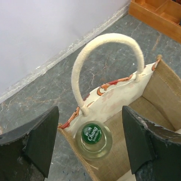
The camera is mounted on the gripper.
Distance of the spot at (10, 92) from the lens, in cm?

40.5 centimetres

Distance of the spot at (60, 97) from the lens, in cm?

40.1 centimetres

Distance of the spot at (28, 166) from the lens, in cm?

7.8 centimetres

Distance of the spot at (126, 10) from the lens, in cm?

52.1 centimetres

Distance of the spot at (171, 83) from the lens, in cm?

24.6 centimetres

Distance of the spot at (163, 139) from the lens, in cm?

6.8 centimetres

